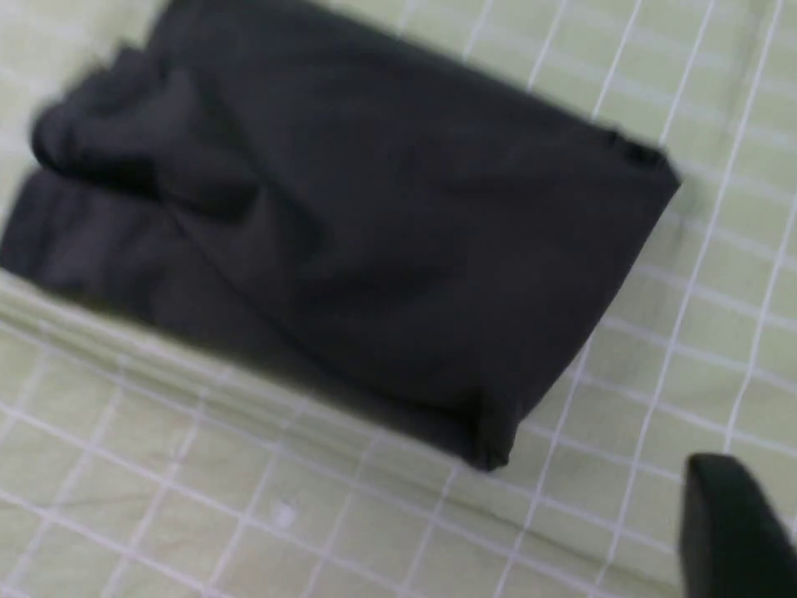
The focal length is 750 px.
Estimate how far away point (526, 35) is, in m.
0.529
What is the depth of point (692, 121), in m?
0.520
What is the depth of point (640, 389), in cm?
46.2
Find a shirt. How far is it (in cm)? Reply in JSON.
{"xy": [337, 232], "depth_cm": 42.6}
